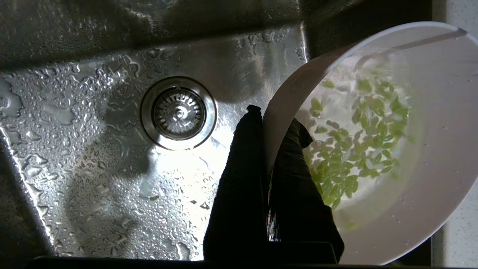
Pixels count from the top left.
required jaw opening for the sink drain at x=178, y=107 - 11.4 cm
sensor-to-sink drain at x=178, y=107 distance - 37.6 cm
